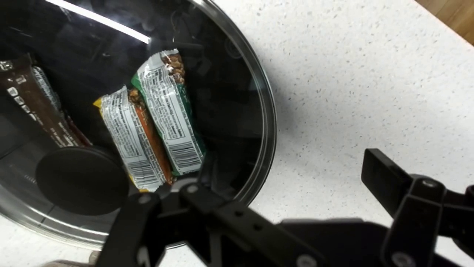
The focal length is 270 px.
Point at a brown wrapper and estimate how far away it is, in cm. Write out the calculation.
Position in the image: (35, 100)
Edges: (30, 116), (55, 94)
Span in pixels = √((55 - 30)² + (116 - 94)²) = 33 px
Physical span ≈ 2.9 cm
Distance = focal length × physical span / span in pixels = 270 × 2.9 / 33 = 23.7 cm
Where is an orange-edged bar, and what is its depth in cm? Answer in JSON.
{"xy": [133, 144], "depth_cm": 26.7}
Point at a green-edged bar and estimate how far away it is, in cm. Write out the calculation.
Position in the image: (168, 115)
Edges: (152, 54), (187, 173)
Span in pixels = √((187 - 152)² + (173 - 54)²) = 124 px
Physical span ≈ 12.6 cm
Distance = focal length × physical span / span in pixels = 270 × 12.6 / 124 = 27.4 cm
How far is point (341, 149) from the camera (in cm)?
32.4
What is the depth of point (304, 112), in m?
0.30
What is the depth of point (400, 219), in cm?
8.4
